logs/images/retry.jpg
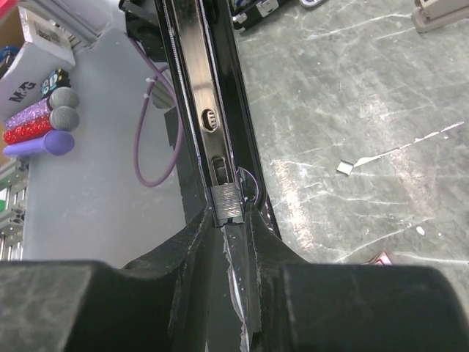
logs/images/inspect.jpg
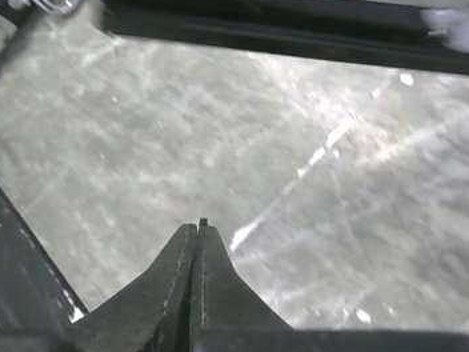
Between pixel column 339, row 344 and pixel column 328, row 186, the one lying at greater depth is pixel column 328, row 186.
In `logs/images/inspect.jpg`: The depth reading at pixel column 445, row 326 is 0.283 m.
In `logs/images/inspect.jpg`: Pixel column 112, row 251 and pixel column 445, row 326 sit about 0.217 m from each other.
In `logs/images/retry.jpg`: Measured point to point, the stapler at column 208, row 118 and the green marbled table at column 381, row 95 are 0.272 m apart.
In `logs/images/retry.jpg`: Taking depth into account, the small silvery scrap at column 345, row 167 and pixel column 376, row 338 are 0.310 m apart.
